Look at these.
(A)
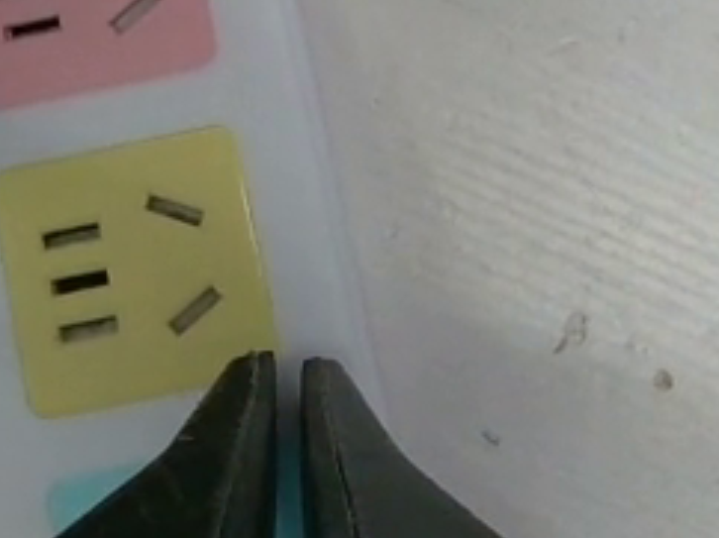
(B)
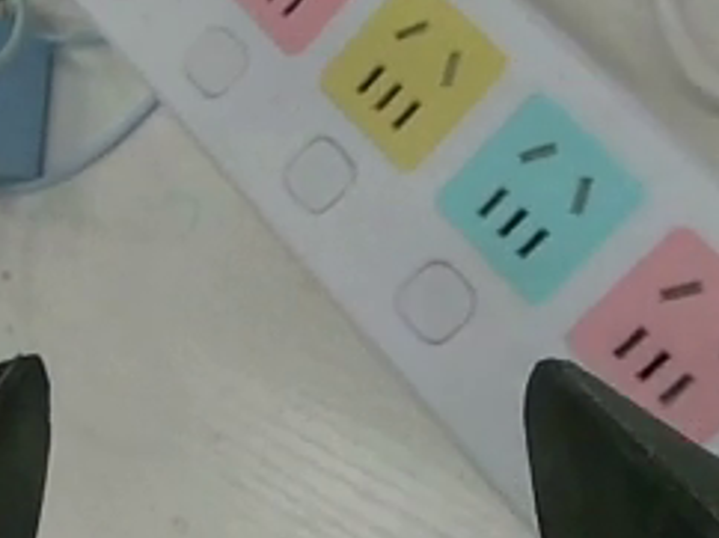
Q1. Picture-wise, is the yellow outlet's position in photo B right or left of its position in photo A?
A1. right

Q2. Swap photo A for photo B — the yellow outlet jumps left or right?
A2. right

